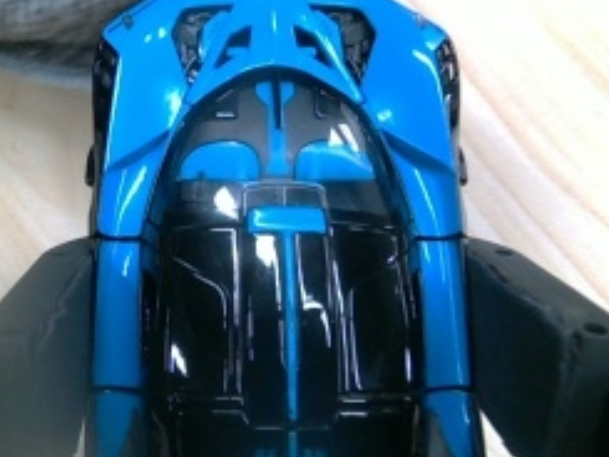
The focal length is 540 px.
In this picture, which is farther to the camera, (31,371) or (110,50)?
(110,50)

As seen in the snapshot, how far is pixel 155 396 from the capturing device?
2.96 inches

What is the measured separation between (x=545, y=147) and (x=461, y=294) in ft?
0.377

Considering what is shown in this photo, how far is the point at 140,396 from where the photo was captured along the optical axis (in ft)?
0.245

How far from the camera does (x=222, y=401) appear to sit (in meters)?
0.075

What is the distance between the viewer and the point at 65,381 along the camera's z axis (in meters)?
0.066

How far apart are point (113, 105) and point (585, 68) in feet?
0.548

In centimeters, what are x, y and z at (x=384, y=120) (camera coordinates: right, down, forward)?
(1.2, -1.7, 8.7)

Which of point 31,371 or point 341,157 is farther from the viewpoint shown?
point 341,157

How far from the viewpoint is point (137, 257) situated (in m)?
0.077

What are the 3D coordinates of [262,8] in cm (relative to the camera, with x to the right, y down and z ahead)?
(-0.7, -3.7, 9.2)

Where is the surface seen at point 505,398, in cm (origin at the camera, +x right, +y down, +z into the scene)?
(2.7, 2.4, 7.9)

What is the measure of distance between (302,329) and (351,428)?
0.016 metres

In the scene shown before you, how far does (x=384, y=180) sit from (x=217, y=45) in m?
0.035

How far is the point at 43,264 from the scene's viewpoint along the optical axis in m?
0.075

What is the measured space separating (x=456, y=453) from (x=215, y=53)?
7.1 cm

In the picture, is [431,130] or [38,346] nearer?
[38,346]

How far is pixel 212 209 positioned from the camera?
0.079m

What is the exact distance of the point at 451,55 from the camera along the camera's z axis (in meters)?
0.093

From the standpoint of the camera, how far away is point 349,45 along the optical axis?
0.302 feet

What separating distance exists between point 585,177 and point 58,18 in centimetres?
15.7
